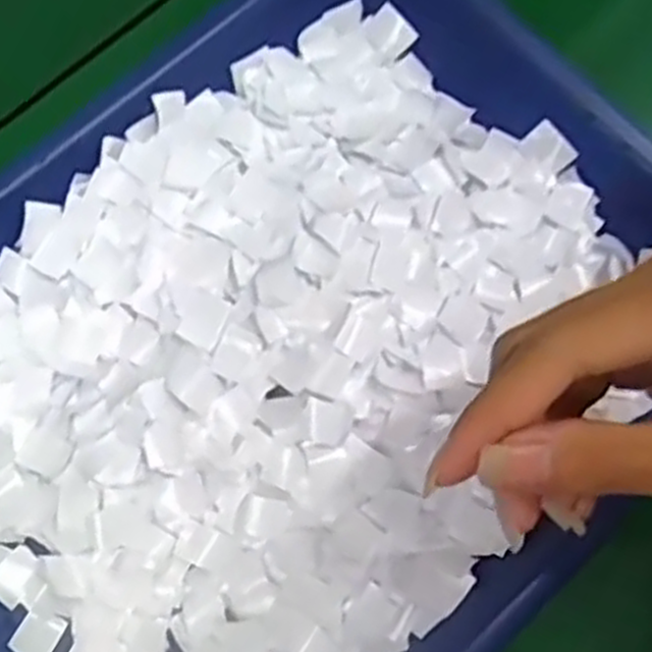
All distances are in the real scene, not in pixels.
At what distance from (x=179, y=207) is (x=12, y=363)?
3.48 inches

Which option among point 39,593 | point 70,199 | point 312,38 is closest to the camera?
point 39,593

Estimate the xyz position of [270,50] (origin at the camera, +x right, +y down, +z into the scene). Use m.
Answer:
(-0.024, -0.115, 0.354)

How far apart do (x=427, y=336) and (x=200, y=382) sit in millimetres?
88

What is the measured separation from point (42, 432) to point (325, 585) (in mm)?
122

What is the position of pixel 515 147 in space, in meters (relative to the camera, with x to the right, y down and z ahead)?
(0.080, -0.075, 0.367)

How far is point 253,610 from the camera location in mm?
292

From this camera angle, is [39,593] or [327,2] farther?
[327,2]

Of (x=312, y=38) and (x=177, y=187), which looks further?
(x=312, y=38)

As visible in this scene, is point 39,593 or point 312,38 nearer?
point 39,593

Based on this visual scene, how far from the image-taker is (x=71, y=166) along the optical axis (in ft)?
1.029

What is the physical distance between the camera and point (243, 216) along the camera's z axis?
0.319m

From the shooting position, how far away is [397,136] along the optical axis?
0.354m

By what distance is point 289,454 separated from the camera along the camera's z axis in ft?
0.991

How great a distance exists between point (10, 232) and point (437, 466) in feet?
0.625

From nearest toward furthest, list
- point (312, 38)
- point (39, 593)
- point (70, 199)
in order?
point (39, 593) → point (70, 199) → point (312, 38)

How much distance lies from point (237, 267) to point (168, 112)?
7.4 centimetres

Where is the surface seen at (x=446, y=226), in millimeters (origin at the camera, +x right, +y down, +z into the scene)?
(47, -39, 338)

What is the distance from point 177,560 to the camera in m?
0.294

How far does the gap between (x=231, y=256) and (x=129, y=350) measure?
5.4 cm

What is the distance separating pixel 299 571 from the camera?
0.965 feet

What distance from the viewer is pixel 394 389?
306 millimetres

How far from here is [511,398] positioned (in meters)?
0.215
